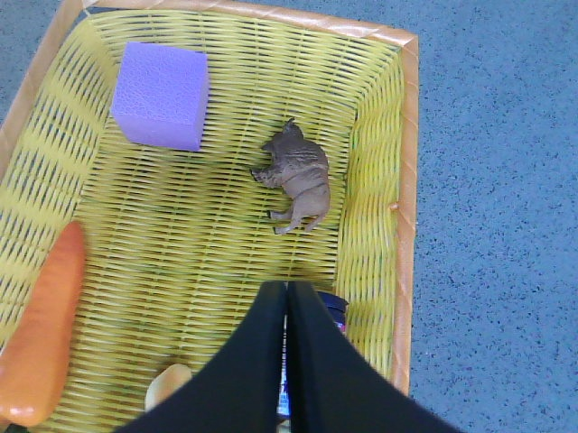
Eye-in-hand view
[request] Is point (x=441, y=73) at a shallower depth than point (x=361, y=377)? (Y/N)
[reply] N
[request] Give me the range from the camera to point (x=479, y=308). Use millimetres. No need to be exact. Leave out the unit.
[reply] 354
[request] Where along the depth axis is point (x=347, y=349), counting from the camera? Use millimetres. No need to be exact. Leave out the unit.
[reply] 80
